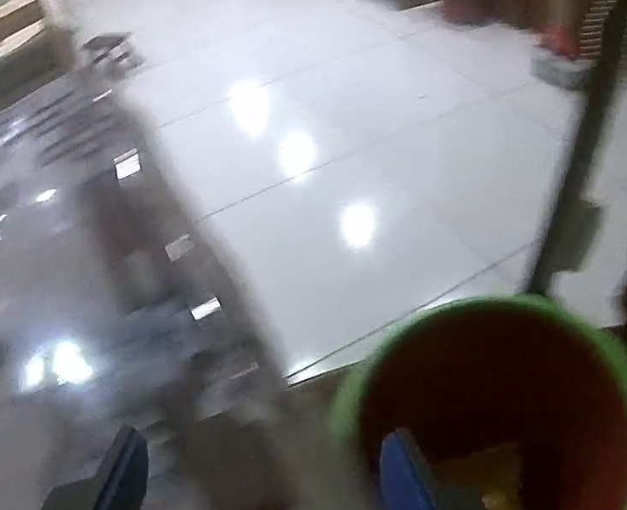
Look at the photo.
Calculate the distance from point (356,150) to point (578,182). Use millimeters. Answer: 1170 millimeters
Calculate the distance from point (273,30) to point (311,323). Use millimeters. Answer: 1698 millimeters
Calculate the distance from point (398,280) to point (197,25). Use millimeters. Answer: 1983 millimeters
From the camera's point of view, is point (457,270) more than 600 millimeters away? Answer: Yes
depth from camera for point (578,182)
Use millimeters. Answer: 511 millimeters
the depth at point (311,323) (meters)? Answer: 1.229 meters
